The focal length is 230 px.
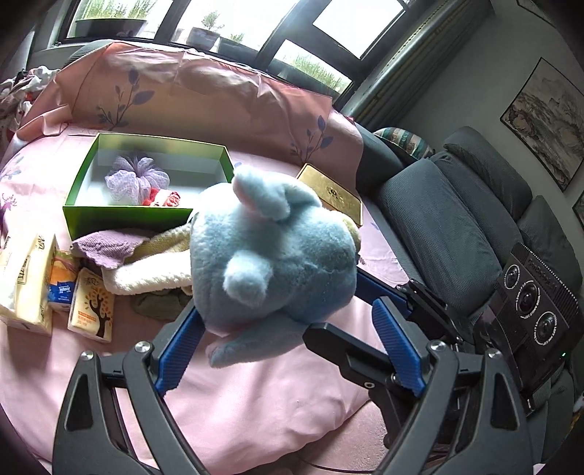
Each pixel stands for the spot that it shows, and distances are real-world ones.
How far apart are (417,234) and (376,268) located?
14.25 inches

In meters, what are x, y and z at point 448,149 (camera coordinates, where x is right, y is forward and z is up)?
(0.817, 0.900, 0.471)

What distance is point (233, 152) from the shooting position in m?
0.550

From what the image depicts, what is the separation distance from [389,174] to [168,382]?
1.094 m

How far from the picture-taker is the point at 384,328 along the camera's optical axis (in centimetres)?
9.5

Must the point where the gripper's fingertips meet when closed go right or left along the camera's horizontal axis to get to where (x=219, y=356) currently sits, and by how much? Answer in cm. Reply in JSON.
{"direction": "left", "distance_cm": 3.4}

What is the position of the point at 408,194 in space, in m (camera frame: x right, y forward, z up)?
(0.499, 0.863, 0.191)

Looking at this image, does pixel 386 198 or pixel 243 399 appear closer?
pixel 243 399

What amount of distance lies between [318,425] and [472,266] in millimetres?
795

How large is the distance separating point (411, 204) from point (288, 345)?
0.918 metres

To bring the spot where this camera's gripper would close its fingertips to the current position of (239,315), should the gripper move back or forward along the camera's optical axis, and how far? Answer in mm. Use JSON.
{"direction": "back", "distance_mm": 38}

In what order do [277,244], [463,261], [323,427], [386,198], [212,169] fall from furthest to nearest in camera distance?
[386,198], [463,261], [212,169], [323,427], [277,244]

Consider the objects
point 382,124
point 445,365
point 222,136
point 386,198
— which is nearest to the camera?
point 445,365

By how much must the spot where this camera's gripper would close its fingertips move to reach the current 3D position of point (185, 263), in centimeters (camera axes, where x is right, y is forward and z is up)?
(-11.7, 9.4, 0.9)

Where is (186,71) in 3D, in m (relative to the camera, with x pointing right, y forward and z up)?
(-0.274, 0.407, 0.431)

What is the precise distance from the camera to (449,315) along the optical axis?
0.460 feet

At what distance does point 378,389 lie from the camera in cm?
8.0

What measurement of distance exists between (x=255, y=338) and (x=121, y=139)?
16.32 inches

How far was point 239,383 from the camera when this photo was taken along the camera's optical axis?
225 mm

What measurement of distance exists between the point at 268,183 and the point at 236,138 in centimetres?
57.7

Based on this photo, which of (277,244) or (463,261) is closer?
(277,244)

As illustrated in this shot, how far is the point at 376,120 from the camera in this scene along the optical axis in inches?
48.44

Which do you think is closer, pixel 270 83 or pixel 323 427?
pixel 323 427

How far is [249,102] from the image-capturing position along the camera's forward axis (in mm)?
539

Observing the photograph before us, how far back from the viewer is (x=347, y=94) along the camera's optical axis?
1313 mm

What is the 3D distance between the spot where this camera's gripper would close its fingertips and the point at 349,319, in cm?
30.2

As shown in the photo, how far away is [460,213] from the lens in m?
0.755
